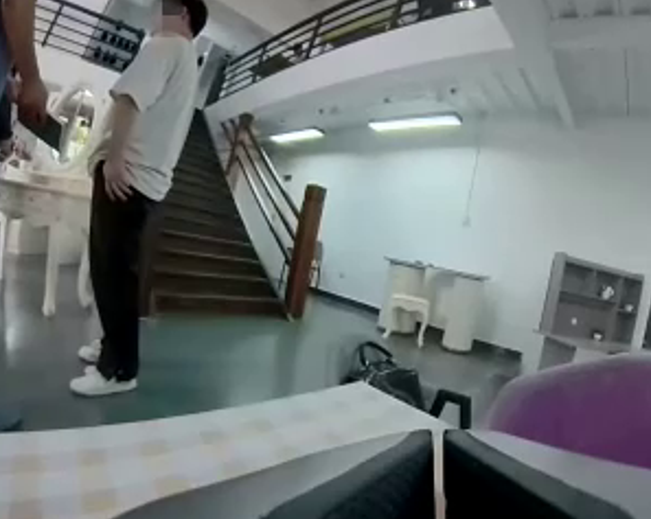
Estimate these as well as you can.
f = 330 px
### Taking the surface at (544, 7) as the reference, how far behind it is the surface at (303, 255) in depth, in feet? Roughly is fine. Don't use digits.
five feet

### Taking the surface at (189, 342) as the reference, how far behind it is the surface at (424, 320) in depth, in feet? Roughly is fine. Don't use digits.
three feet

### Taking the surface at (568, 58) as the reference, how far behind it is the surface at (325, 279) in depth, in feet? Roughly is fine. Don't use digits.
nine feet

### Find the distance between the surface at (307, 128) and the camera. [feet] Roughly is fine. Don't use digits.
sixteen feet

### How far is the surface at (568, 58) from the surface at (544, 7), in feet? Roughly is fine. Don't use digits.
two feet

